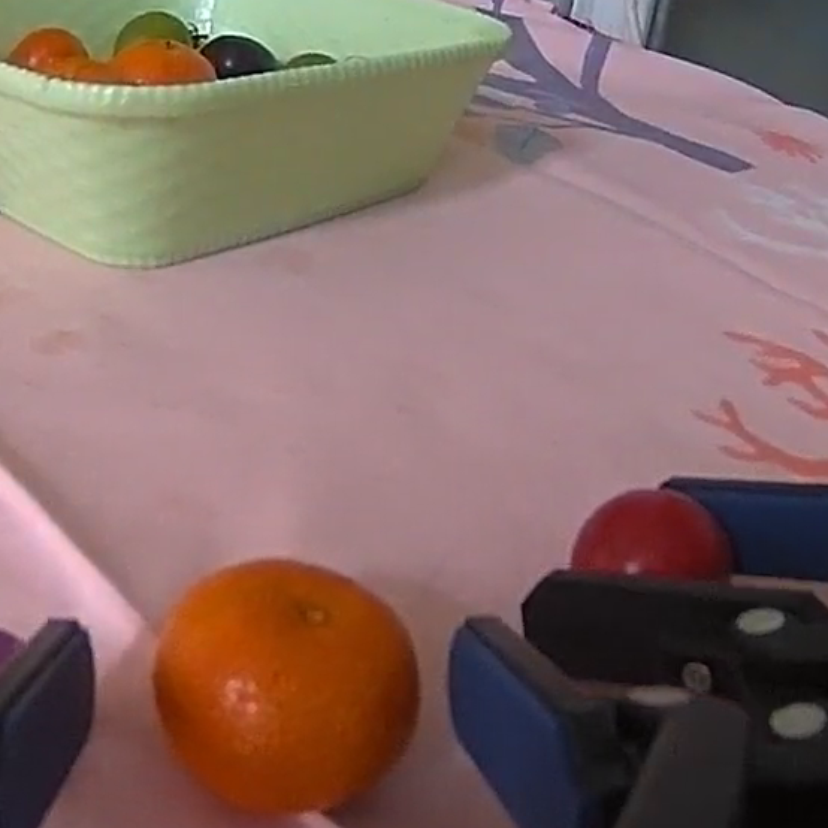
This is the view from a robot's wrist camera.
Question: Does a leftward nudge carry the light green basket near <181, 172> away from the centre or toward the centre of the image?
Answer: away from the centre

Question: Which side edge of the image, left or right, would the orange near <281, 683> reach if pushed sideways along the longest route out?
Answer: right

